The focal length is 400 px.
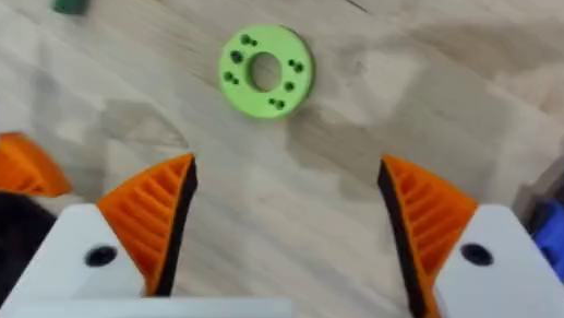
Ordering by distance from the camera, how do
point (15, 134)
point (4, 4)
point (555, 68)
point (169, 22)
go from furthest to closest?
point (4, 4) → point (169, 22) → point (555, 68) → point (15, 134)

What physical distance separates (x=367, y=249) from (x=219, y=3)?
0.286 metres

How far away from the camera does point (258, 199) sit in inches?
16.64

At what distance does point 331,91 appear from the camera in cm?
37.9

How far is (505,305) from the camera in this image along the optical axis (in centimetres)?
14.9

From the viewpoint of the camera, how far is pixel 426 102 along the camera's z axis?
36.1 cm

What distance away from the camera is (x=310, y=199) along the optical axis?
1.342ft

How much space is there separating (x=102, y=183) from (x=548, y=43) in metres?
0.467

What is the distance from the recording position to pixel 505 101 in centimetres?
34.6

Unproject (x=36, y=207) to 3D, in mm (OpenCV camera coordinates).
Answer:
(-298, 58, 484)

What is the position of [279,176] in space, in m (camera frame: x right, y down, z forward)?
(-0.002, 0.018, 0.411)

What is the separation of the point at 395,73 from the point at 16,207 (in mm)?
459

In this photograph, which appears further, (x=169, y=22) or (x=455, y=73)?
(x=169, y=22)

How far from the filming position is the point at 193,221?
44.6 cm

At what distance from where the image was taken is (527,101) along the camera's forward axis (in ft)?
1.122

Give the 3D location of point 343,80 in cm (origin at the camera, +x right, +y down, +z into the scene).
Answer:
(5.8, -7.4, 37.4)

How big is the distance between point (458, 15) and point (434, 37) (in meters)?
0.026

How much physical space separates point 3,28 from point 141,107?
0.195 meters

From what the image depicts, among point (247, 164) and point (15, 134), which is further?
point (247, 164)

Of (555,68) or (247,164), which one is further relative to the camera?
(247,164)

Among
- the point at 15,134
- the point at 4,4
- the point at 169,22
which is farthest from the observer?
the point at 4,4

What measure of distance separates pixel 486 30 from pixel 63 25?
0.428m

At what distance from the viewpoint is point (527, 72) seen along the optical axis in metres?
0.337
